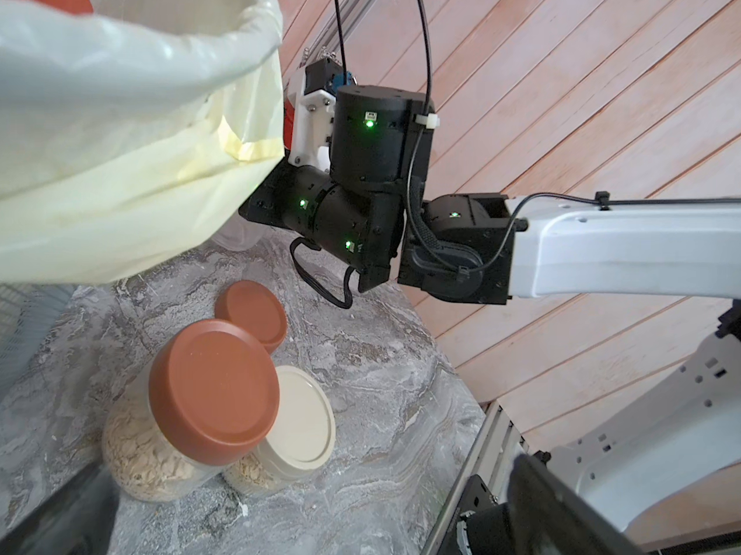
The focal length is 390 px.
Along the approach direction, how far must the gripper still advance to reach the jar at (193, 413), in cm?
Roughly 9.4 centimetres
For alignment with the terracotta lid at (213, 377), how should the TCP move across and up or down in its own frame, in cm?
6.1 centimetres left, 8.2 centimetres down
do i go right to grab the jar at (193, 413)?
No
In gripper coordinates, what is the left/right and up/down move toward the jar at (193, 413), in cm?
6.7 centimetres left, 8.4 centimetres down
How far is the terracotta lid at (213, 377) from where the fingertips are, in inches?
Roughly 6.2 inches
